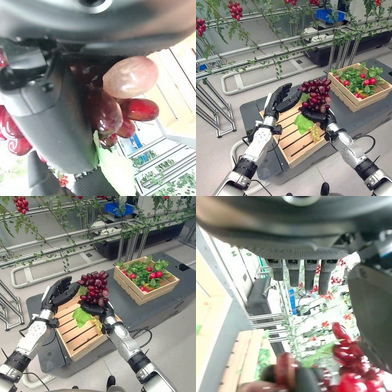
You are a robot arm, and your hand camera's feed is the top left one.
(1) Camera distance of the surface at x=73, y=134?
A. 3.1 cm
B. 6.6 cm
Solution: B
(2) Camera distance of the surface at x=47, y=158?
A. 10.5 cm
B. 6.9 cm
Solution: B
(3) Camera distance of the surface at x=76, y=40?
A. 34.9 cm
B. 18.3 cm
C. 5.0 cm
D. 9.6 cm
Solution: C
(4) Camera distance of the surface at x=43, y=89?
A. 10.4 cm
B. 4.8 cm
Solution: B
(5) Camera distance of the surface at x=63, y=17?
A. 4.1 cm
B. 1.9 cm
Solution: A
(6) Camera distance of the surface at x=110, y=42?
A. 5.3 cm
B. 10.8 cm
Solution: A
